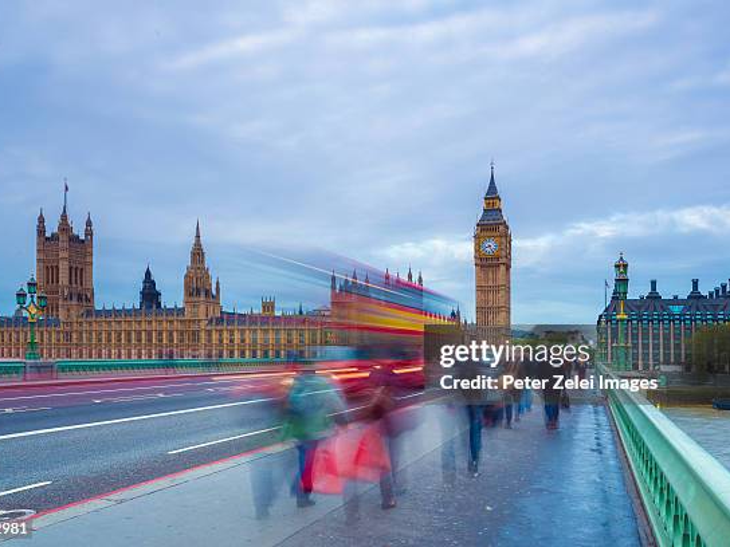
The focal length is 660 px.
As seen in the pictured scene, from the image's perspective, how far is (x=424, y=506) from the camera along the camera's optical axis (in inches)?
297

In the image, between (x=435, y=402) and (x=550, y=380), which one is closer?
(x=550, y=380)

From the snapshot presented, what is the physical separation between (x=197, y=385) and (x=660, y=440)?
2821cm

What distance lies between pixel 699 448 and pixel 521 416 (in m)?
11.9

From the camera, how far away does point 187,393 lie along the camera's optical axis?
2602cm

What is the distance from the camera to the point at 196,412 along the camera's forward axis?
18.5m

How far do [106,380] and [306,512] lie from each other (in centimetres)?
2981

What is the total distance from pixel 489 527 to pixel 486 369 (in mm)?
4805

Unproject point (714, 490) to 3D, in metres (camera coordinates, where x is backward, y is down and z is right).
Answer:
(-3.47, 1.12, 1.81)

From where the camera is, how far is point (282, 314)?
1591cm

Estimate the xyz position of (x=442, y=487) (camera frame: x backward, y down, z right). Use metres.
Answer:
(-8.46, 2.73, 0.98)

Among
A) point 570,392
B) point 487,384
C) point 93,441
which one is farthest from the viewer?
point 570,392

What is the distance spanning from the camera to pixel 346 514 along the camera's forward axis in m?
7.08

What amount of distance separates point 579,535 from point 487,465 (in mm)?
3540

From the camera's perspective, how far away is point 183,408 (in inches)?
774

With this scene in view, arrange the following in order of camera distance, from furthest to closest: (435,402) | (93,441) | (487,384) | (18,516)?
(435,402), (93,441), (487,384), (18,516)

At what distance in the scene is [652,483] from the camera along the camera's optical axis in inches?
272

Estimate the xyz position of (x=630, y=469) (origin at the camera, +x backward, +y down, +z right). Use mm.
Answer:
(-9579, 2821, 3797)

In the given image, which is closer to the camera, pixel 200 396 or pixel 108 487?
pixel 108 487

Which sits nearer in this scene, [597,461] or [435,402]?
[597,461]

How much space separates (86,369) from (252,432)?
2726cm

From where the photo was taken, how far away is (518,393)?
15458 millimetres

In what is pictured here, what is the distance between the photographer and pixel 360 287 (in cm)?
1610
